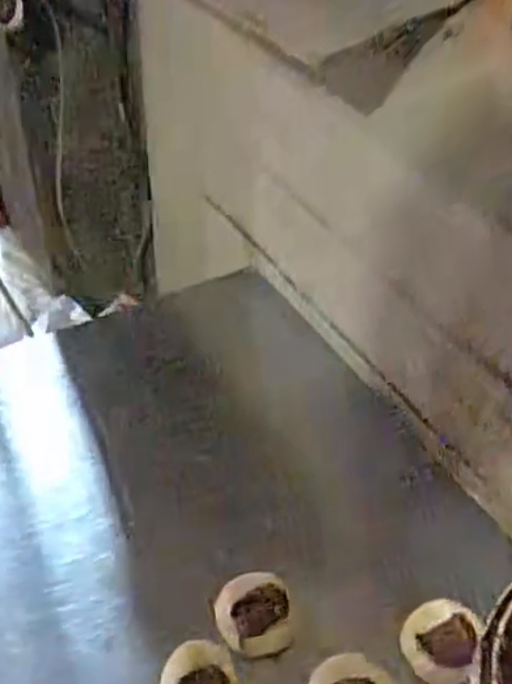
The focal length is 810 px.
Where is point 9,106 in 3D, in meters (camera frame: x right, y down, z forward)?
(-0.385, -0.367, 1.277)

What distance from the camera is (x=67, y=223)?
57.16 inches

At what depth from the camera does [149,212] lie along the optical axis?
4.459 ft

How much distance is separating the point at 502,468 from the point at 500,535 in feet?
0.208

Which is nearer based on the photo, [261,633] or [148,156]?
[261,633]

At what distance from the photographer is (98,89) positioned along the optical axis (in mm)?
1146

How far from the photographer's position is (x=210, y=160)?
46.88 inches

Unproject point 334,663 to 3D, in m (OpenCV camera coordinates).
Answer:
(0.062, 0.252, 0.631)

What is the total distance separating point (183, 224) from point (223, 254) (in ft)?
0.274

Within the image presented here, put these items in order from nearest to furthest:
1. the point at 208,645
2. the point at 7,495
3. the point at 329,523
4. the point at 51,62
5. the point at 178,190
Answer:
1. the point at 208,645
2. the point at 7,495
3. the point at 329,523
4. the point at 51,62
5. the point at 178,190

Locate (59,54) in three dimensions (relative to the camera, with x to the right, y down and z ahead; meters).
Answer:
(-0.263, -0.385, 1.098)

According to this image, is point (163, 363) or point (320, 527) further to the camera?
point (163, 363)

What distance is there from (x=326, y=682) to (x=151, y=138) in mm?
830

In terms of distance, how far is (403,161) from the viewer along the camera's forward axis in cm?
102.1

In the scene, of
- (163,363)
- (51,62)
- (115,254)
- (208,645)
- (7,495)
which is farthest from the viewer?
(115,254)

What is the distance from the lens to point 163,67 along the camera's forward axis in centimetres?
102.0

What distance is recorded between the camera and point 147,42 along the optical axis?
986 mm

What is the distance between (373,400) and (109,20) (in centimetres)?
54.4

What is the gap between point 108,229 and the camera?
4.653 feet

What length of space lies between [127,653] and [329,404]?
365 mm

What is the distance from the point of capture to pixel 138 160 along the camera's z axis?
1266 mm

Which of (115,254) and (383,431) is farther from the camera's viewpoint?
(115,254)

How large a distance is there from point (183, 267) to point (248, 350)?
1.599ft
